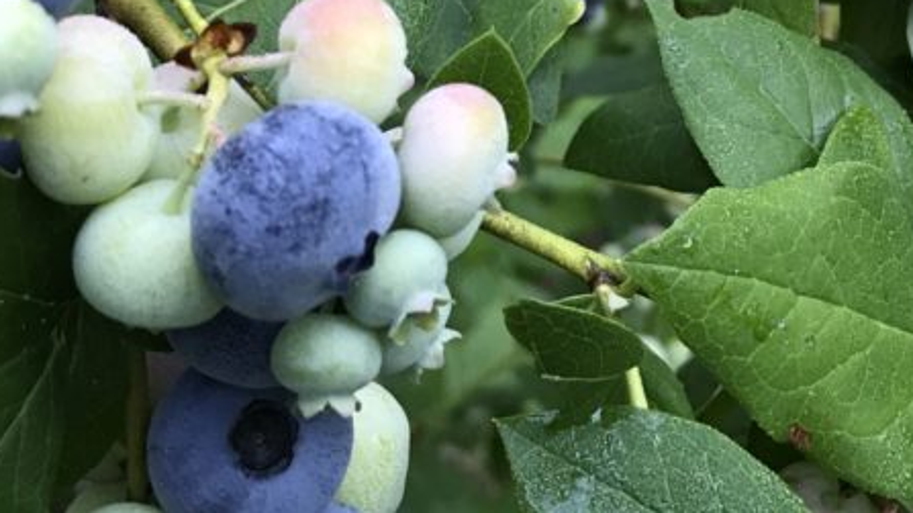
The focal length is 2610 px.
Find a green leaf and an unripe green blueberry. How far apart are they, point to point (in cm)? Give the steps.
Green leaf: pixel (865, 334), depth ≈ 22.4 cm
Unripe green blueberry: pixel (90, 115), depth ≈ 18.1 cm
Difference in the image plane ≈ 6.2 cm
Depth difference = 22.4 - 18.1 = 4.3 cm
Distance = sqrt(difference in the image plane^2 + depth difference^2) = sqrt(6.2^2 + 4.3^2) = 7.5 cm
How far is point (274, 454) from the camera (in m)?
0.193
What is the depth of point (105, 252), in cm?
18.3
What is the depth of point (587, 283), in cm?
22.0
